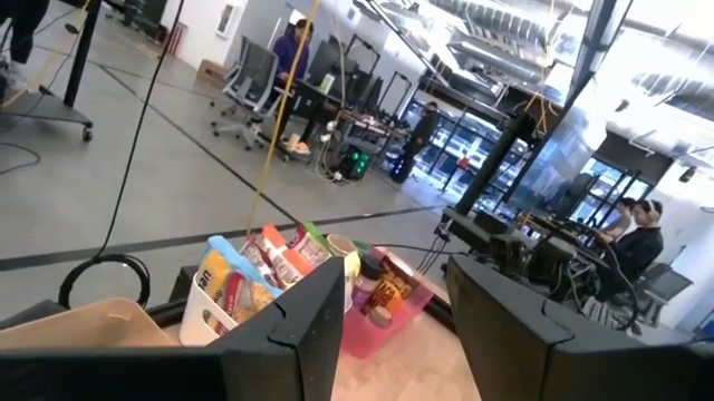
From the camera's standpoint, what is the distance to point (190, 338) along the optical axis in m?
0.38

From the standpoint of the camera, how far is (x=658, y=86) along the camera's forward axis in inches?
137.16

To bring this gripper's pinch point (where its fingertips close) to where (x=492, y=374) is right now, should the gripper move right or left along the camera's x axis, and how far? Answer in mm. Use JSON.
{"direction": "right", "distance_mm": 19}

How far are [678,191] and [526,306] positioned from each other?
542.9 centimetres

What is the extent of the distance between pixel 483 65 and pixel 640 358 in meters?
5.65

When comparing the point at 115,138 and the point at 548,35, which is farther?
the point at 548,35

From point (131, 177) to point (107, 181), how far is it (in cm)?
17.2

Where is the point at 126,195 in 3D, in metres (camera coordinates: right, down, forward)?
(-1.398, -0.053, 2.148)

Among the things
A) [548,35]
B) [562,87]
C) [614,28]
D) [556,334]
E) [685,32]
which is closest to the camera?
[556,334]

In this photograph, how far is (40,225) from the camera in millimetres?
1613

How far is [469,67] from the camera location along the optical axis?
510.9cm

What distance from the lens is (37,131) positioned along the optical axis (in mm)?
2296

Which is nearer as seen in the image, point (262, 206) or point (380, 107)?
point (262, 206)

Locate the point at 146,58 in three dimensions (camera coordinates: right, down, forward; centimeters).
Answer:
(-297.5, -203.8, 499.4)

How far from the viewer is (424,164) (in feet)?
17.14

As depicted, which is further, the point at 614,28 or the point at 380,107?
the point at 380,107

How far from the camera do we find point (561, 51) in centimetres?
395.7

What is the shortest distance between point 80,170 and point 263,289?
2.41 metres

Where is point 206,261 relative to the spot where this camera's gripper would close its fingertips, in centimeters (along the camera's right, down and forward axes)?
(-16.9, 4.0, 26.5)

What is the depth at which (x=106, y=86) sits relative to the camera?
3632mm

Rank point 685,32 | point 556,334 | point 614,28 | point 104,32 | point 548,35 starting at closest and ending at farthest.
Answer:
point 556,334 < point 614,28 < point 685,32 < point 548,35 < point 104,32

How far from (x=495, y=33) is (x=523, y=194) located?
3793 mm

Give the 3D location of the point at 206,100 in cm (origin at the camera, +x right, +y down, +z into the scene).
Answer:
(-209.4, -141.9, 492.2)

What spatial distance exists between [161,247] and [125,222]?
0.855ft

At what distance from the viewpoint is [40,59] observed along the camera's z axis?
9.887ft

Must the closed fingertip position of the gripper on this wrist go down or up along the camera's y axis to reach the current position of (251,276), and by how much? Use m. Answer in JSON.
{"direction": "down", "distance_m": 0.054}

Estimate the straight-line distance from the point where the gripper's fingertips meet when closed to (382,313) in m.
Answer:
0.48
